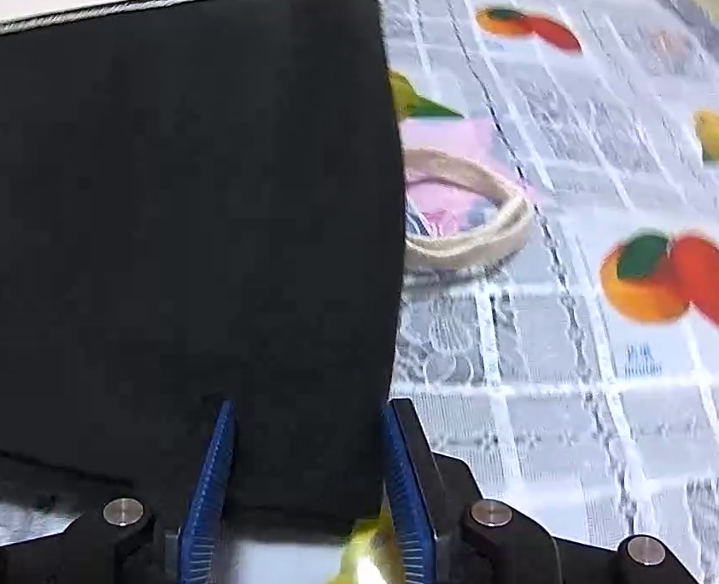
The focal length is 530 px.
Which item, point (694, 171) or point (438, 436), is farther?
point (694, 171)

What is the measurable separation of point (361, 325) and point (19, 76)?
178mm

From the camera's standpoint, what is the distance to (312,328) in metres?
0.132

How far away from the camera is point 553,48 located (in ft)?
1.058

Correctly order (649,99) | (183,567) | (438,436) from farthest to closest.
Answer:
1. (649,99)
2. (438,436)
3. (183,567)

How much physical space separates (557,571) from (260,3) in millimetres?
209

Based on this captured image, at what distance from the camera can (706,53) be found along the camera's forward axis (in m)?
0.341

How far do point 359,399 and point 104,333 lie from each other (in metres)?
0.068

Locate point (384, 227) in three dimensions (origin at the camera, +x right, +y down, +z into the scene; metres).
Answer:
(0.007, -0.018, 0.143)

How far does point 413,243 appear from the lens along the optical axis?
0.583 ft

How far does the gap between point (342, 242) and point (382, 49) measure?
0.269 ft

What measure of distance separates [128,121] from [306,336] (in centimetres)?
9.6

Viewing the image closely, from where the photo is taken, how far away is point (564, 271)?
192mm

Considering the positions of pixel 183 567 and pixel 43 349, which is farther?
pixel 43 349

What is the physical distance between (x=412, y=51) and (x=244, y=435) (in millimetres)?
261

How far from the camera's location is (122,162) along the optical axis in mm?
148

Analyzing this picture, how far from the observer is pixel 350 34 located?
17.5cm

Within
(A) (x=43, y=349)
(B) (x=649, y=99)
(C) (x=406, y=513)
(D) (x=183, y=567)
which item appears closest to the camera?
(D) (x=183, y=567)

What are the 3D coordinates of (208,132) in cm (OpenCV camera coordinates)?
(-4.6, -5.0, 15.3)

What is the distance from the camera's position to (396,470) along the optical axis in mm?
102

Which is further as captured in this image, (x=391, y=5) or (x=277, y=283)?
(x=391, y=5)

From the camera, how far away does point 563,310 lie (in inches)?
7.10

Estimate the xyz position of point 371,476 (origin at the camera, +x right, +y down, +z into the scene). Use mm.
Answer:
(4, 45, 123)
